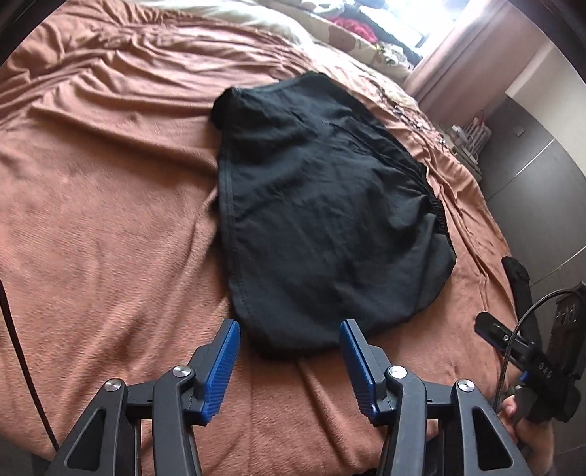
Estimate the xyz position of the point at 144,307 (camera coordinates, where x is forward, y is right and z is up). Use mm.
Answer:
(113, -83, -37)

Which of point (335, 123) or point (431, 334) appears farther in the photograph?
point (335, 123)

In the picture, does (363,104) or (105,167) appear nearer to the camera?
(105,167)

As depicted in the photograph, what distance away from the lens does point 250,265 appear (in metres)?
0.142

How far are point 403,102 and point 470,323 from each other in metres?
0.933

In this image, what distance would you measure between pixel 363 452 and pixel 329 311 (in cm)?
9.7

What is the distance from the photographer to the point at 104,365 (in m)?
0.083

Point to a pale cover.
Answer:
(222, 10)

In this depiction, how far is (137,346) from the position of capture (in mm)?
99

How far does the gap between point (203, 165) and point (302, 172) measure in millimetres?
88

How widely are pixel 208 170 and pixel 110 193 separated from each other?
8.8 cm

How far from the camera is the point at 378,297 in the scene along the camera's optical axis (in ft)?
0.546

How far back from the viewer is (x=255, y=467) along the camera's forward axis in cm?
8.1

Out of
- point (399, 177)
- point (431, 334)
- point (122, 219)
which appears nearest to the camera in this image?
point (122, 219)

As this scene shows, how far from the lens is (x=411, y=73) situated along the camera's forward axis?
48.93 inches

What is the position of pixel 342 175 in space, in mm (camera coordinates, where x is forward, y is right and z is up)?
(231, 48, 62)

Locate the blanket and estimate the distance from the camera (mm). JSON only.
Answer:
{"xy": [107, 223], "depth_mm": 134}

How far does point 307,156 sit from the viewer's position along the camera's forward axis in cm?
23.5

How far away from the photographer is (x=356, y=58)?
1.237 m

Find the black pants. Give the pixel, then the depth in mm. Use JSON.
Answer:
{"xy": [317, 207], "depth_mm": 190}
